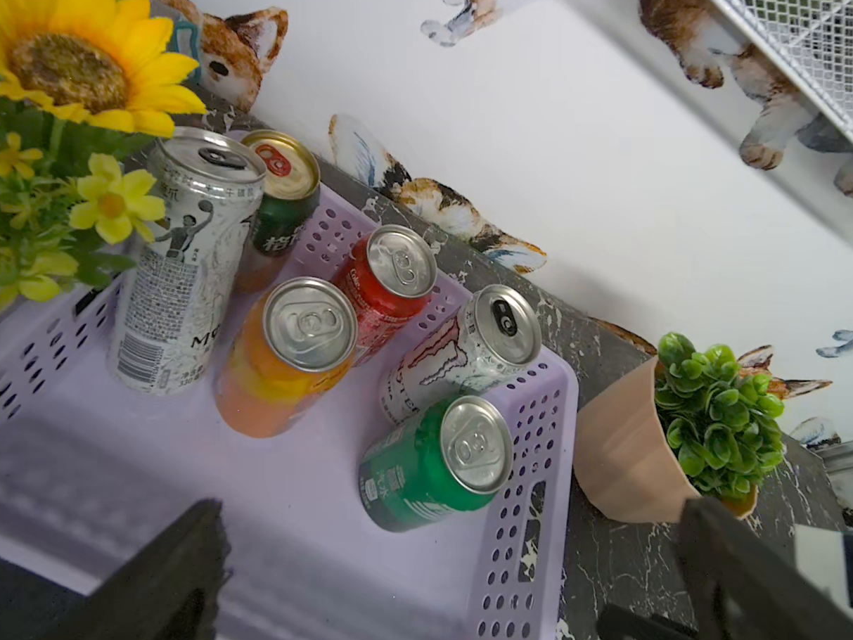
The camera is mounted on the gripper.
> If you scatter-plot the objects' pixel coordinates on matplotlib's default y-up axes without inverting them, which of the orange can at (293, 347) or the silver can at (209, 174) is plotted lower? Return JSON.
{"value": "the silver can"}
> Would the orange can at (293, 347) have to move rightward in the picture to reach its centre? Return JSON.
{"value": "yes"}
